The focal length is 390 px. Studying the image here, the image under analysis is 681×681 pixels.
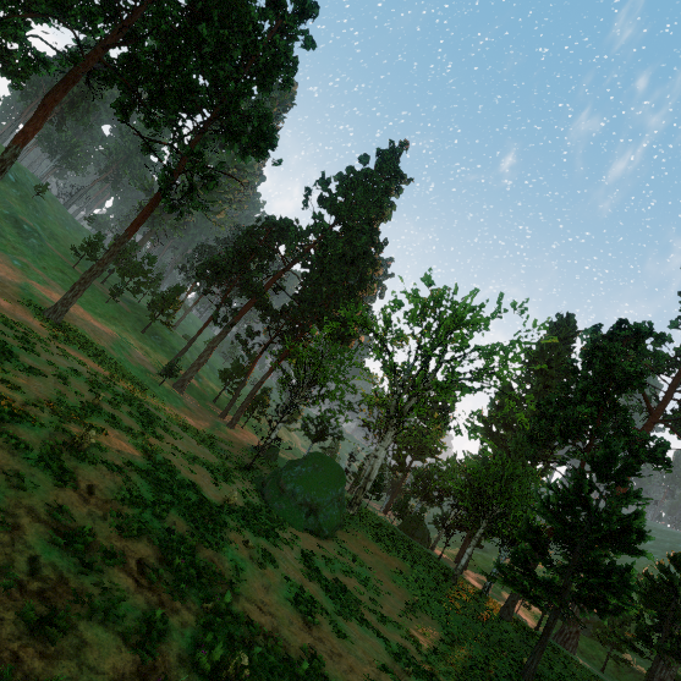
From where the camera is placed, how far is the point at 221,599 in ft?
35.0

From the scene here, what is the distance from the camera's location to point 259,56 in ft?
123

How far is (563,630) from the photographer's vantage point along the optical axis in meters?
36.1

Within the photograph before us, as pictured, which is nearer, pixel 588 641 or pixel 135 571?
pixel 135 571

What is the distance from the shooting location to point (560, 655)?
83.5 ft

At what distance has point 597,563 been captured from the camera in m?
20.4

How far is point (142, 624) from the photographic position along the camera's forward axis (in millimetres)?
7612

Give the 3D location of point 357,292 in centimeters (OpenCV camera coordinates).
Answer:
(192, -550, 4648)

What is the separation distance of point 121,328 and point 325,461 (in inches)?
1280

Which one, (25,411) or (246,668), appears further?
(25,411)

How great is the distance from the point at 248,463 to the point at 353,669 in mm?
22980

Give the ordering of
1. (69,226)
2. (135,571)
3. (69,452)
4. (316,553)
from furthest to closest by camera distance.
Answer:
(69,226), (316,553), (69,452), (135,571)

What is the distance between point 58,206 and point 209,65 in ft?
197

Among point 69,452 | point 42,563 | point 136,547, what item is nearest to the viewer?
point 42,563

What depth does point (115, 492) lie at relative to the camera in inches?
472

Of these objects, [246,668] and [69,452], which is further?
[69,452]

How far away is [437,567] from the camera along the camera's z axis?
28940mm

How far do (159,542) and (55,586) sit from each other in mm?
4300

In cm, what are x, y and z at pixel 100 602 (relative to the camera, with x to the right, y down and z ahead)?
(-483, 528, 748)

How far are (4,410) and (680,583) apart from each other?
4130cm

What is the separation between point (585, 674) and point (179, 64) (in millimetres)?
48006

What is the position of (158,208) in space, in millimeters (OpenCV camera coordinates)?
(-34899, -25009, 74643)

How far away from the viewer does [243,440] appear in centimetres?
4107
